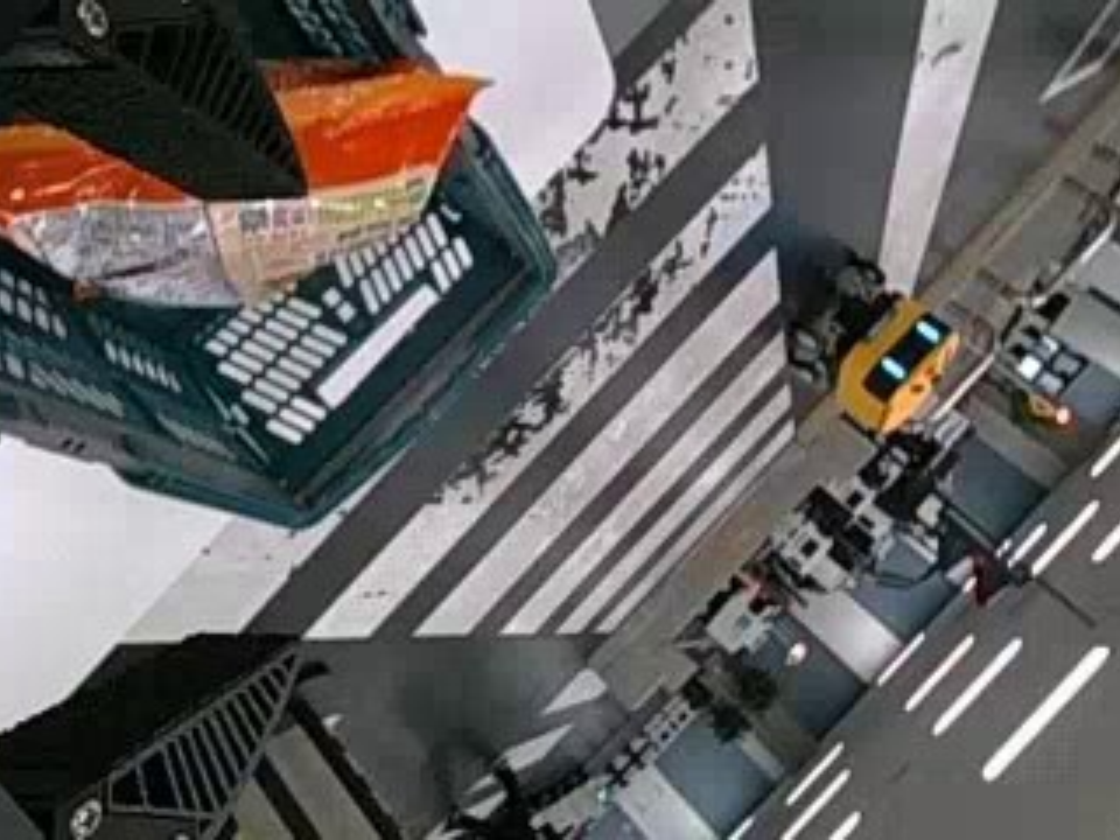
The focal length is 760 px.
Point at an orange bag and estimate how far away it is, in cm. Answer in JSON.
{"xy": [169, 250], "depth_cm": 26.3}
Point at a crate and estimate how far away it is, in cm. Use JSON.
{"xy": [246, 411], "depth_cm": 43.4}
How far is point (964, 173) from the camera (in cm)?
460.5
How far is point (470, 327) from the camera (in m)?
0.43
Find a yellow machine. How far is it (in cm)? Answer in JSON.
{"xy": [894, 362], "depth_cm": 395.7}
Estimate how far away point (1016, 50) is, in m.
3.82
